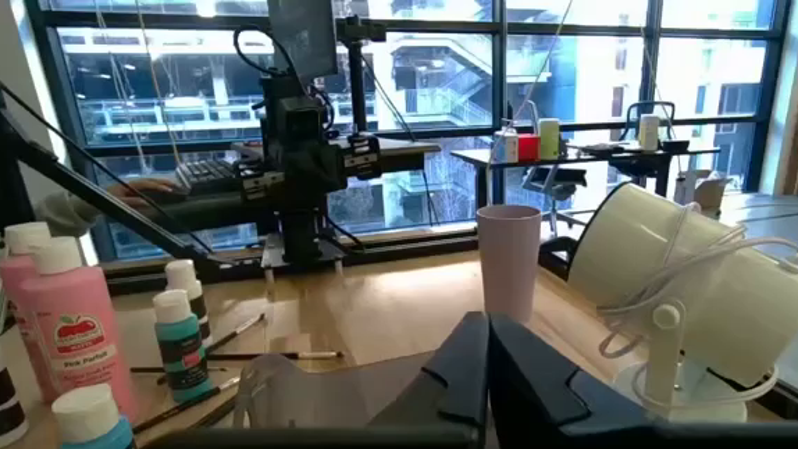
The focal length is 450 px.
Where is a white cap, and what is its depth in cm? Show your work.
Location: (86, 412)
Opposite edges: (77, 388), (94, 438)
Size in the image = sqrt((94 - 77)**2 + (438 - 388)**2) = 53 px
Actual size ~ 3.1 cm
Depth = focal length * actual size / size in the image = 450 * 3.1 / 53 = 26.3 cm
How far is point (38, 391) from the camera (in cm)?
43.2
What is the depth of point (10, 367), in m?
0.474
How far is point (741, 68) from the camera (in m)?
4.457
